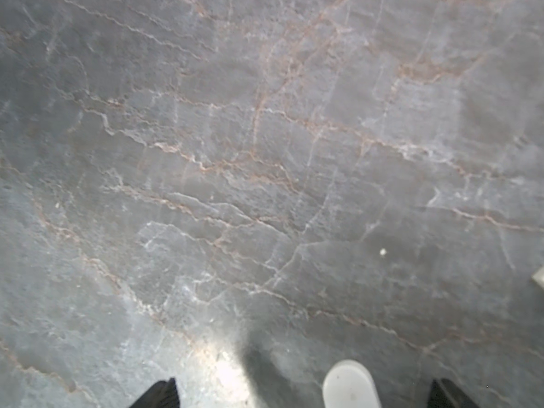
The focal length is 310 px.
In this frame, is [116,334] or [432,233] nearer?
[432,233]

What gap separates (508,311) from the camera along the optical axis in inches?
3.36

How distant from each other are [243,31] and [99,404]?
16.1 centimetres

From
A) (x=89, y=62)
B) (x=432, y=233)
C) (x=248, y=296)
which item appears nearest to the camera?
(x=432, y=233)

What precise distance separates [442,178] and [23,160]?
0.201 metres

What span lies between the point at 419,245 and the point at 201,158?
0.301 ft

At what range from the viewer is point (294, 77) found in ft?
0.405

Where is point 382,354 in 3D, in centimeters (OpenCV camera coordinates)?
(3.7, 4.7, 9.7)

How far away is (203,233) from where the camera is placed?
0.425 feet

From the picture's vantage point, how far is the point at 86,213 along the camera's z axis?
155 mm

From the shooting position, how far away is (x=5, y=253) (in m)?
0.172

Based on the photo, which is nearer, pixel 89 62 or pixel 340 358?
pixel 340 358

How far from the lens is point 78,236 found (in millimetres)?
155

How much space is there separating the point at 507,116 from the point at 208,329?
0.127 meters

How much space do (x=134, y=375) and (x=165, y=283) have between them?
0.126 feet

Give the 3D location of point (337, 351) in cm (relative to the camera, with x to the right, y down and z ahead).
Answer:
(2.3, 4.8, 10.3)

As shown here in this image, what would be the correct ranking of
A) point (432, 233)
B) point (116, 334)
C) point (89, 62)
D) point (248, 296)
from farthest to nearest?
1. point (89, 62)
2. point (116, 334)
3. point (248, 296)
4. point (432, 233)

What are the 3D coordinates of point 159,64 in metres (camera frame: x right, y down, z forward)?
(-0.050, -0.059, 0.150)

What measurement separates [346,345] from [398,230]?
0.134ft

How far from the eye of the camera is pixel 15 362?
0.159 m

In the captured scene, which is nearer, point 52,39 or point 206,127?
point 206,127

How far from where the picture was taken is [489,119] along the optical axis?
9.5 cm

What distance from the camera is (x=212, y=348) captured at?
0.121 m
